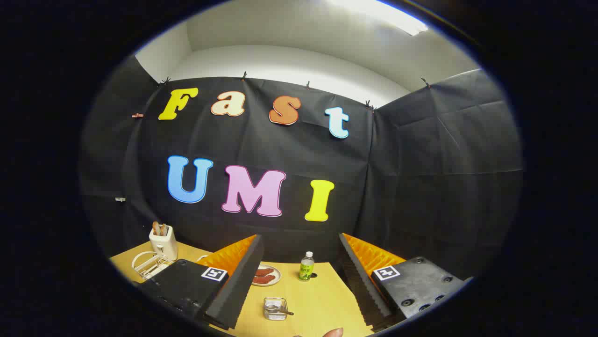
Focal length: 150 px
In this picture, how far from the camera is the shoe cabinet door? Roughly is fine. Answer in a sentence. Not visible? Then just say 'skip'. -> skip
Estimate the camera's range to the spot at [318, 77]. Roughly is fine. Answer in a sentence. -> From the lens, the spot at [318, 77] is about 111 cm away.
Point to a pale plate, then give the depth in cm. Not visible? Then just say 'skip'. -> [277, 275], 59 cm
